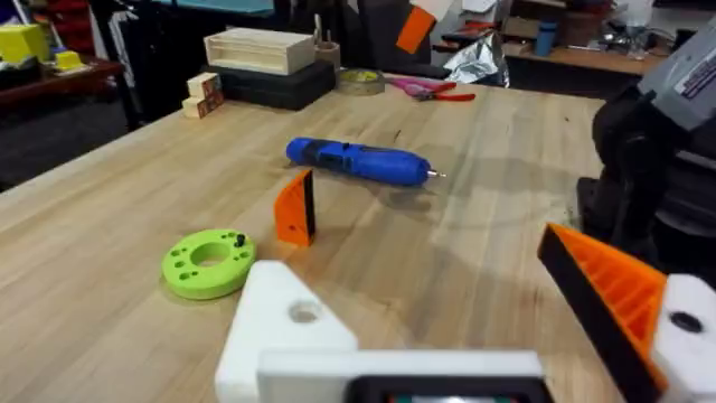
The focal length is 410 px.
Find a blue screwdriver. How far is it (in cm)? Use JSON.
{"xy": [358, 160], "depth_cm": 54.2}
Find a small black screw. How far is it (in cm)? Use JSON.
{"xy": [239, 237], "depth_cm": 41.0}
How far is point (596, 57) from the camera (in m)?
1.69
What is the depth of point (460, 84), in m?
0.93
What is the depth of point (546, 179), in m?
0.57
